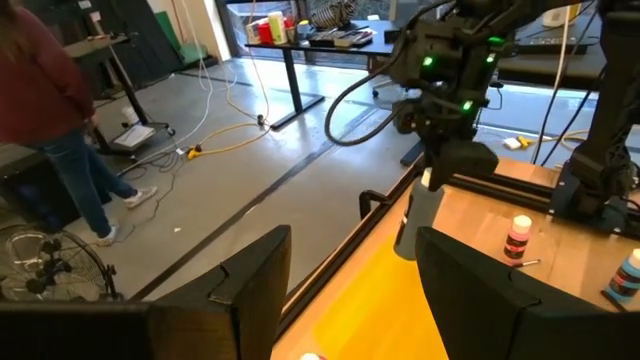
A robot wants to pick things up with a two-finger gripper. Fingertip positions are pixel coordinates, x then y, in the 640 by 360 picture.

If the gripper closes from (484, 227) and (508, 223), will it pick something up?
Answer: No

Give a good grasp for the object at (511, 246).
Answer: [[503, 228], [535, 238]]

